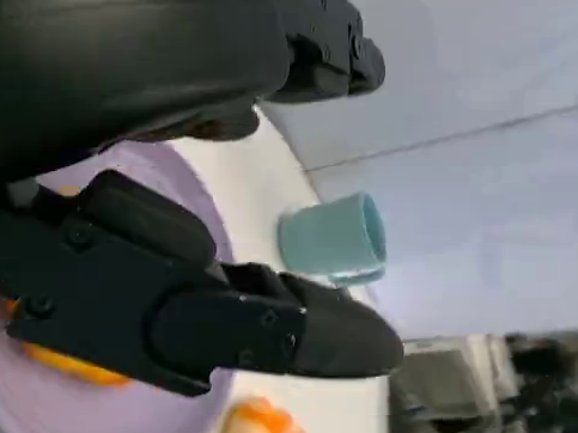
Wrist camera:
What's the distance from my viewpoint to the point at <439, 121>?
51.0 cm.
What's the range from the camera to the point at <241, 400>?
37.8 cm.
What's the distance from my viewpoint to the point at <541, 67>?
44.8 cm.
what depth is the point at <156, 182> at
31.4 cm.
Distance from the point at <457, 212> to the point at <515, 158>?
10.1 cm.
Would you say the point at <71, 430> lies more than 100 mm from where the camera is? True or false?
True.
